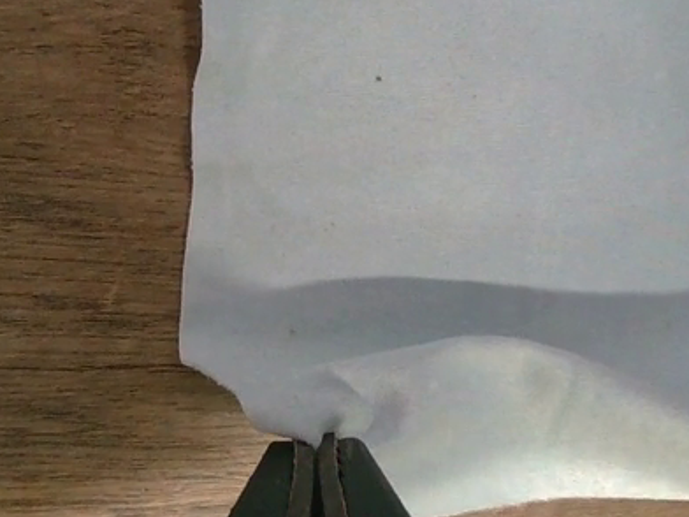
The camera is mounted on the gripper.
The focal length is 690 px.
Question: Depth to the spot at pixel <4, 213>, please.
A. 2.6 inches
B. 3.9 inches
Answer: B

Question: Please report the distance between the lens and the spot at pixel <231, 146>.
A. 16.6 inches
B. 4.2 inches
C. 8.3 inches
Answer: B

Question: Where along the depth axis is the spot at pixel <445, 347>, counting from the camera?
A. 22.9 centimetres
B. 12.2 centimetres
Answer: B

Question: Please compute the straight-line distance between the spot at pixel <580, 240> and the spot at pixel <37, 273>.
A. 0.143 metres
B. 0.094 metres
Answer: B

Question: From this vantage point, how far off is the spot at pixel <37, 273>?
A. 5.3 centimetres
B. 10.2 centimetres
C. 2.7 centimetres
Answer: B

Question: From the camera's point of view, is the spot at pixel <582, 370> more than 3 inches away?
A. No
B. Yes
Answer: B

